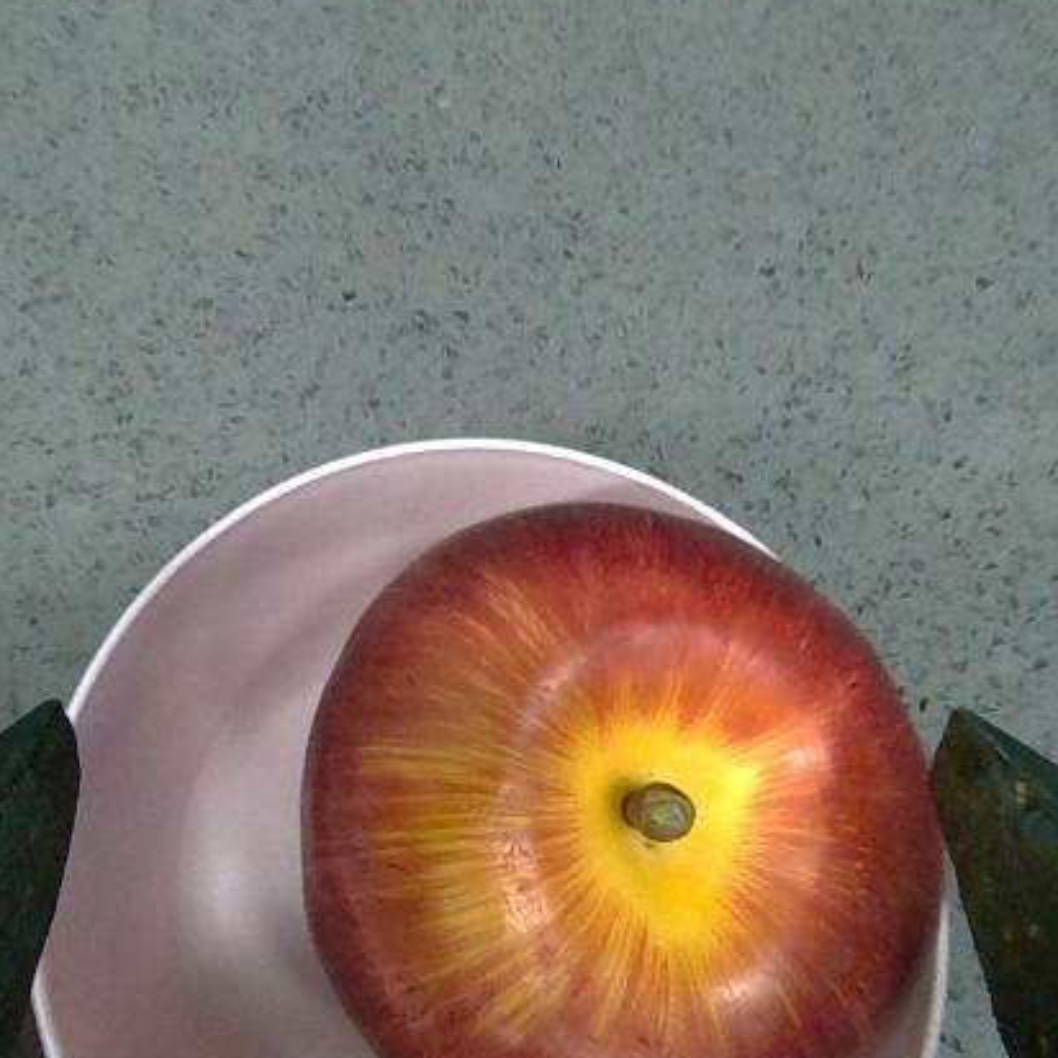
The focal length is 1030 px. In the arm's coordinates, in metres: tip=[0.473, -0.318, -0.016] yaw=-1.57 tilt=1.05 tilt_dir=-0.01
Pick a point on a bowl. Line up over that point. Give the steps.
Bowl: at (201, 1041)
Where the gripper would land: (500, 756)
Gap right in the image ≈ -0.036 m
Gap up in the image ≈ -0.023 m
Image right, in the arm's axes = (cos(yaw), sin(yaw)) = (cos(-1.57), sin(-1.57)) = (0.001, -1.000)
Image up, in the arm's axes = (-sin(yaw), cos(yaw)) = (1.000, 0.001)
Move = gap right * image right + gap up * image up = -0.036 * (0.001, -1.000) + (-0.023) * (1.000, 0.001) = (-0.023, 0.036) m
New position = tip + move = (0.473, -0.318) + (-0.023, 0.036) = (0.450, -0.282) m
Length of the move = sqrt((-0.023)^2 + 0.036^2) = 0.043 m
Lined up to begin with (within 0.02 m)? 0.043 >= 0.02, so no
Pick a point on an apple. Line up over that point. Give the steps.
Apple: at (622, 835)
Where the gripper would land: (500, 756)
Gap right in the image ≈ 0.012 m
Gap up in the image ≈ -0.008 m
Image right, in the arm's axes = (cos(yaw), sin(yaw)) = (cos(-1.57), sin(-1.57)) = (0.001, -1.000)
Image up, in the arm's axes = (-sin(yaw), cos(yaw)) = (1.000, 0.001)
Move = gap right * image right + gap up * image up = 0.012 * (0.001, -1.000) + (-0.008) * (1.000, 0.001) = (-0.008, -0.012) m
New position = tip + move = (0.473, -0.318) + (-0.008, -0.012) = (0.465, -0.330) m
Length of the move = sqrt((-0.008)^2 + (-0.012)^2) = 0.014 m
Lined up to begin with (within 0.02 m)? 0.014 < 0.02, so yes
